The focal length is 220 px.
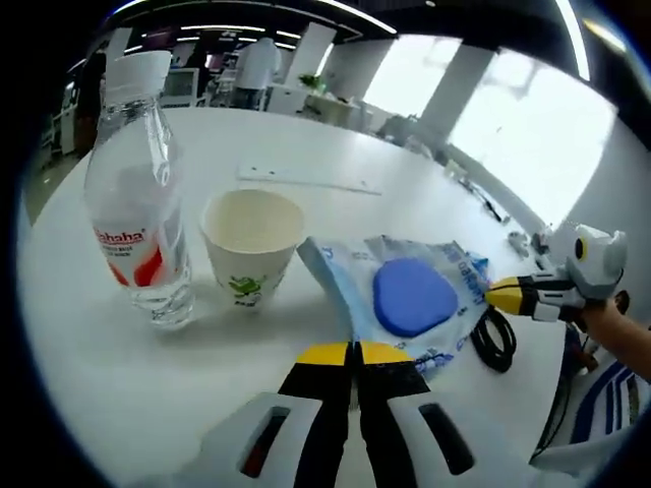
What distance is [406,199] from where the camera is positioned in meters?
0.49

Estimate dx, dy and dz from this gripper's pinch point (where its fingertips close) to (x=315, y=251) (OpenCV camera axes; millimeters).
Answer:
(-19, -50, 27)

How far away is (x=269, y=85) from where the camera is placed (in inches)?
78.29

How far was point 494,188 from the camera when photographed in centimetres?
189.4

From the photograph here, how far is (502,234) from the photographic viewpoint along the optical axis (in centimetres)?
73.9

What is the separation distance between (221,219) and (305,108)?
5484 mm

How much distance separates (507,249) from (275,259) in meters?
0.78

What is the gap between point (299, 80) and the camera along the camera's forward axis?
244.5cm

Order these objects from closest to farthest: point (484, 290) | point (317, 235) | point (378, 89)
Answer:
point (484, 290)
point (317, 235)
point (378, 89)

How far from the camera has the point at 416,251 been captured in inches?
8.93

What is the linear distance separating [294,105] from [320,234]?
9.425 feet

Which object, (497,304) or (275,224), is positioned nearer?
(275,224)

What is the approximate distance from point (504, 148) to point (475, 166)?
43.4 cm

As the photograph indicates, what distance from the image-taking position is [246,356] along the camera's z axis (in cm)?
13.8

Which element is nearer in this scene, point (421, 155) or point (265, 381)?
point (265, 381)

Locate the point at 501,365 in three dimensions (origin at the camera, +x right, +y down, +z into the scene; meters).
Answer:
(0.215, 0.159, 0.208)

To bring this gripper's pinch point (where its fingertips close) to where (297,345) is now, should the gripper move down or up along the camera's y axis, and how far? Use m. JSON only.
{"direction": "down", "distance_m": 0.027}

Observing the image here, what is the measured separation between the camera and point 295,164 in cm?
40.4

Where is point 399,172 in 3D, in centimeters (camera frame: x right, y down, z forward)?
(17.1, -25.4, 65.4)

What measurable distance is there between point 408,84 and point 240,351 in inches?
155.55

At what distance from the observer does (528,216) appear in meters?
1.60

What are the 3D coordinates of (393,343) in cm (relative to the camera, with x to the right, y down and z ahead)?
(3.3, 6.6, 14.2)

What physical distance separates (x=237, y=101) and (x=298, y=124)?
1.95 m

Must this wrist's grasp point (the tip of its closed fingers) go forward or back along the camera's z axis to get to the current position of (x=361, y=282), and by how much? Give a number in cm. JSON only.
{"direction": "forward", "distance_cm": 4.1}

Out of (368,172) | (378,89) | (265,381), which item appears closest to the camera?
(265,381)

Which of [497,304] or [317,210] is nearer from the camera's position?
[497,304]

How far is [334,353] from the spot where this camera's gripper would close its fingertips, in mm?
29
